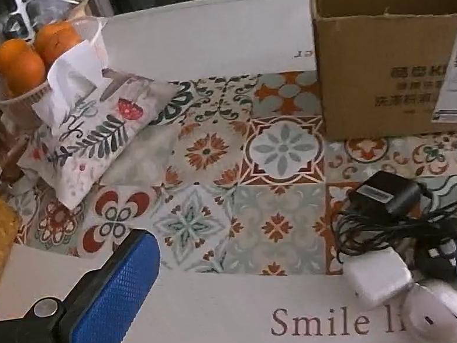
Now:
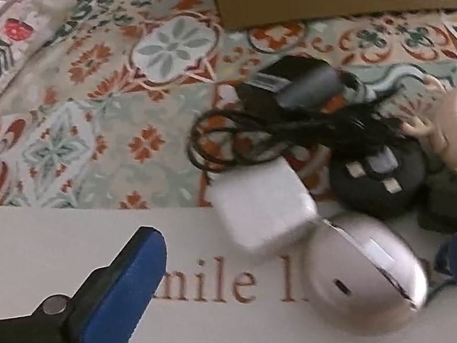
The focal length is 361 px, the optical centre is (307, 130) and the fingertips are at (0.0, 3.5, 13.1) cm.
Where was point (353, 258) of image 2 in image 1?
[435, 304]
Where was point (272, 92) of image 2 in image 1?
[383, 203]
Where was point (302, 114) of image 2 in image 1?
[400, 217]
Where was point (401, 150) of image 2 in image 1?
out of view
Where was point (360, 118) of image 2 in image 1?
[438, 222]
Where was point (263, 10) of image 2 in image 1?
[359, 130]
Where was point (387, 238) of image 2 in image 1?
[453, 292]
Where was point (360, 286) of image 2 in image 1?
[439, 320]
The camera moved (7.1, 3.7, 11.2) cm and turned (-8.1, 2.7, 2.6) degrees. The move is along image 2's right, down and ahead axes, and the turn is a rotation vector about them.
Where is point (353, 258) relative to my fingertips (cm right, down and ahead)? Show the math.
Match in image 1: (435, 304)
Lens distortion: too large to triangulate
Estimated depth: about 15.0 cm
Right of the camera: about 2.0 cm
Down from the camera: about 5.6 cm
Offset = (right, down, depth) - fingertips = (2.0, 5.6, 15.0) - (0.0, 3.5, 13.1) = (2.0, 2.1, 1.9) cm
Would closing now pinch that exact spot? no
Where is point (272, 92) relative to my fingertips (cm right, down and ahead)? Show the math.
Match in image 1: (383, 203)
Lens distortion: small
Corrected for the turn = (383, 203) rotated by (8.1, -2.7, -2.6) degrees = (366, 148)
Shift in x = 366 - 272 = 94 px
Pixels from centre = 366 - 307 = 59 px
Depth = (focal length * move right - pixels from centre * move ahead) / shift = (361 * 7.1 - 59 * 11.2) / 94 = (2563.1 - 660.8) / 94 = 1902.3 / 94 = 20.2 cm
Right of the camera = (x - centre x) * depth / focal length = (272 - 307) * 20.2 / 361 = -2.0 cm
Down from the camera = (y - centre y) * depth / focal length = (92 - 130) * 20.2 / 361 = -2.1 cm
Offset = (right, down, depth) - fingertips = (-2.0, -2.1, 20.2) - (0.0, 3.5, 13.1) = (-2.0, -5.6, 7.1) cm
Would closing now pinch that exact spot? no
